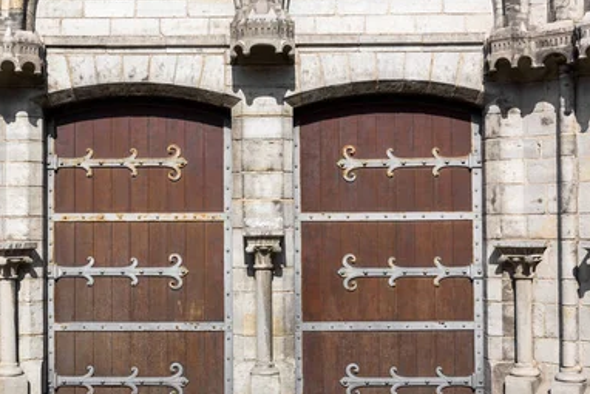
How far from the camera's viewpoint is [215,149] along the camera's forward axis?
18.1ft

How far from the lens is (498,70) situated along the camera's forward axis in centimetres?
529

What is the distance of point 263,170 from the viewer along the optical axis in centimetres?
533

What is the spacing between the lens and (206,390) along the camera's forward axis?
547 cm

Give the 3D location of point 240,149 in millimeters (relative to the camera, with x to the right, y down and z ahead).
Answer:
(-405, -353, 5337)

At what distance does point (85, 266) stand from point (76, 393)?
3.19ft

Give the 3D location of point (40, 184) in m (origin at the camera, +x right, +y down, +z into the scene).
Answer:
(-1.90, -0.09, 5.37)

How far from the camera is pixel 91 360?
17.9 feet

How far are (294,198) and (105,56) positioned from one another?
175 centimetres

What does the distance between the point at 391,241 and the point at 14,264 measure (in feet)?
9.14

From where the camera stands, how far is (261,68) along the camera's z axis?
17.5 ft

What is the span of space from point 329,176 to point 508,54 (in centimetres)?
155

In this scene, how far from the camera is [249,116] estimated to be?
17.5 ft

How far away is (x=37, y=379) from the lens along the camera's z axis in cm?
527

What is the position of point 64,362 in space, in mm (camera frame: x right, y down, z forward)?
(-1763, 1262, 5453)

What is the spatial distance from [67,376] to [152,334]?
0.73 meters

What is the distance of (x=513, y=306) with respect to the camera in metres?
5.36

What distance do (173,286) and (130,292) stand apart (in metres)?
0.33
